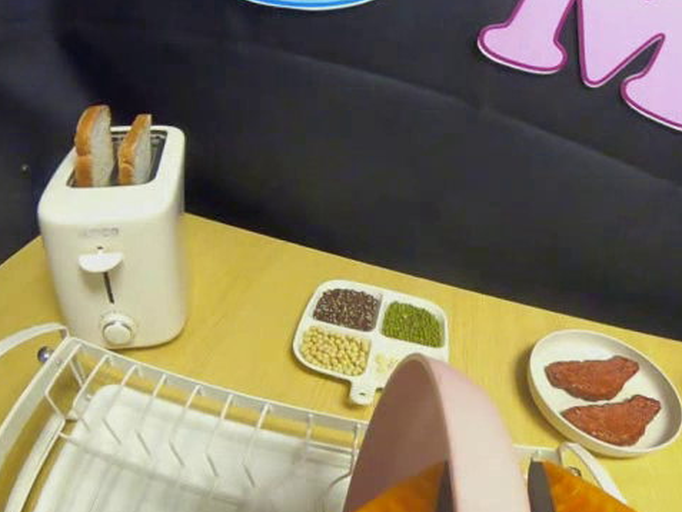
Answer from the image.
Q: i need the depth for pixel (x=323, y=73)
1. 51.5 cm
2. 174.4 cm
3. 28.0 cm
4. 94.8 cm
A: 1. 51.5 cm
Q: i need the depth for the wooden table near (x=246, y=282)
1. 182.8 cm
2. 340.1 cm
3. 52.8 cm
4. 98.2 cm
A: 3. 52.8 cm
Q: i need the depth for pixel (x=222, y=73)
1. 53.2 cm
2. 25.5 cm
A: 1. 53.2 cm
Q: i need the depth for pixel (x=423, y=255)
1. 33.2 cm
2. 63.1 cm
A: 2. 63.1 cm
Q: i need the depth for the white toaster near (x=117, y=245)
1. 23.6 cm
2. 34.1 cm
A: 2. 34.1 cm
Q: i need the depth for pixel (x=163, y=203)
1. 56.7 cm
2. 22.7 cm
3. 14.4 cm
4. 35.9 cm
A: 4. 35.9 cm
